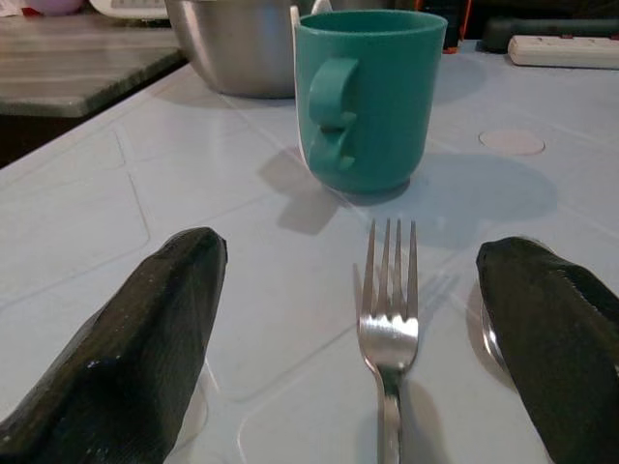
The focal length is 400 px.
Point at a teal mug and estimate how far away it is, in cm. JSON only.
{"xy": [369, 98], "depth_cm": 18.5}
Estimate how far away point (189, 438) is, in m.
0.127
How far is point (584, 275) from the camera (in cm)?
7.2
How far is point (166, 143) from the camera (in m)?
0.318
